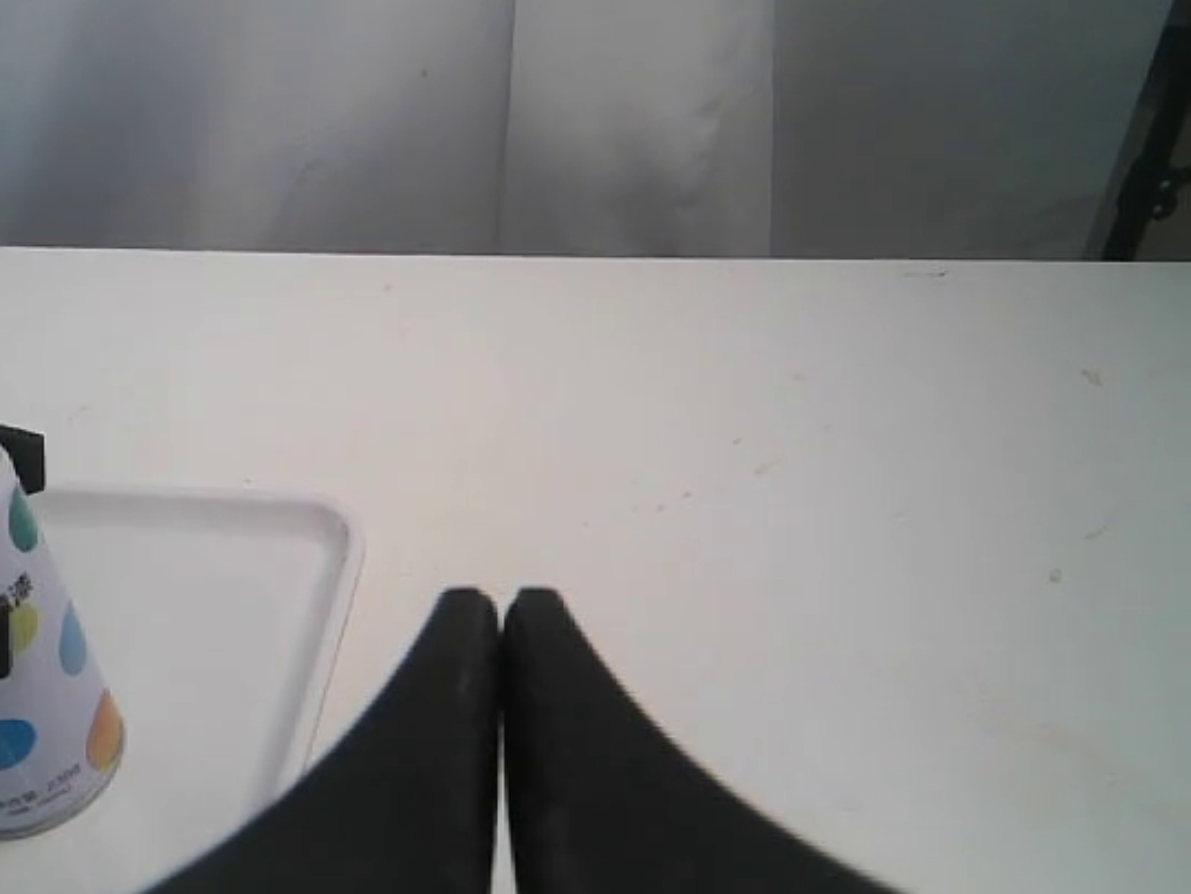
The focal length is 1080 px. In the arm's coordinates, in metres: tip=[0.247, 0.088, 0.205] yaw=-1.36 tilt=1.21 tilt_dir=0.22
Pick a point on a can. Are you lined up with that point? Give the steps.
Can: at (29, 707)
Spot straight below the gripper: below the image
Gap right in the image ≈ -0.138 m
Gap up in the image ≈ 0.125 m
Image right, in the arm's axes = (cos(yaw), sin(yaw)) = (cos(-1.36), sin(-1.36)) = (0.209, -0.978)
Image up, in the arm's axes = (-sin(yaw), cos(yaw)) = (0.978, 0.209)
Move = gap right × image right + gap up × image up = -0.138 × (0.209, -0.978) + 0.125 × (0.978, 0.209) = (0.093, 0.161) m
Goal = tip + move = (0.247, 0.088) + (0.093, 0.161) = (0.340, 0.249) m
Distance to move = √(0.093² + 0.161²) = 0.186 m
Lined up (within 0.02 m)? 0.186 ≥ 0.02, so no
